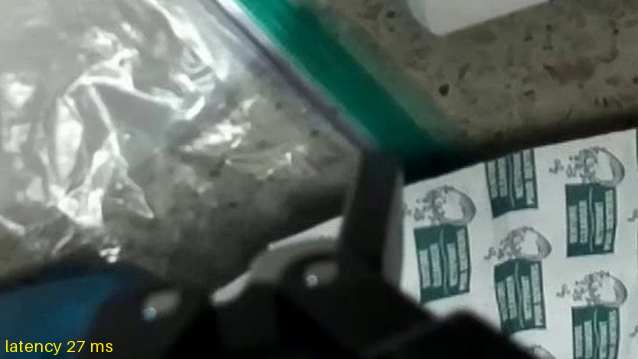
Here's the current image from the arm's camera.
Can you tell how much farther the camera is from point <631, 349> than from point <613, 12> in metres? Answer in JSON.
{"answer_m": 0.046}
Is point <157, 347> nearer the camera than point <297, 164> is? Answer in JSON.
{"answer": true}
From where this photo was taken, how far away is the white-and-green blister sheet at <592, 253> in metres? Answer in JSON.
{"answer_m": 0.278}
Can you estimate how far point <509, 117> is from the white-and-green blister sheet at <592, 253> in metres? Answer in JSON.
{"answer_m": 0.053}
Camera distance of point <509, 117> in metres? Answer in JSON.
{"answer_m": 0.264}
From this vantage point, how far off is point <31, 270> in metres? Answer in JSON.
{"answer_m": 0.272}
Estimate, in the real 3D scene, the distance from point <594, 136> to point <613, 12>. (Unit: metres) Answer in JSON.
{"answer_m": 0.037}
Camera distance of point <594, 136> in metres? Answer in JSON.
{"answer_m": 0.257}
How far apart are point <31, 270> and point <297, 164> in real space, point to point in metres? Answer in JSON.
{"answer_m": 0.079}
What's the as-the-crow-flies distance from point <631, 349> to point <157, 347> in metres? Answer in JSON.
{"answer_m": 0.230}
